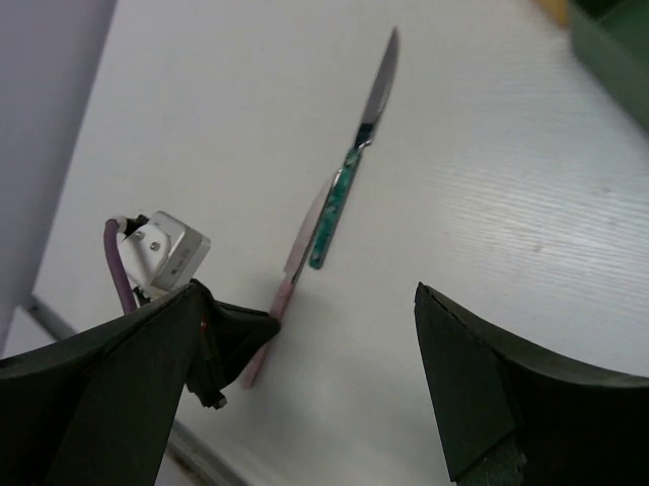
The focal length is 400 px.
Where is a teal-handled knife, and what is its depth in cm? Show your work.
Pixel: (379, 93)
Edges: (312, 267), (398, 44)
Size in the image = sqrt((398 - 312)^2 + (267 - 44)^2) = 239 px
True size: about 22.1 cm
Distance from the camera = focal length * true size / size in the image = 400 * 22.1 / 239 = 37.0 cm
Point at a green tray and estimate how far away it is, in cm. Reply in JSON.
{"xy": [619, 25], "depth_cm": 27.0}
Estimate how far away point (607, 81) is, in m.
0.258
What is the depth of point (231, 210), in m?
0.450
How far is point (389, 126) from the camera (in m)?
0.356
